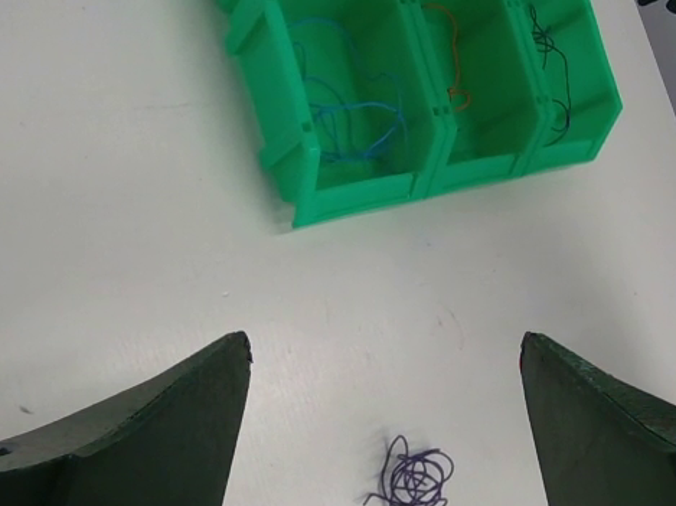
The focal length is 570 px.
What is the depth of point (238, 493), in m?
0.370
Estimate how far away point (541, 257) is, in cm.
57.0
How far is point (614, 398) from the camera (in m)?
0.097
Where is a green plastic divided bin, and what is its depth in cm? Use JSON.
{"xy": [339, 10], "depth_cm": 45.9}
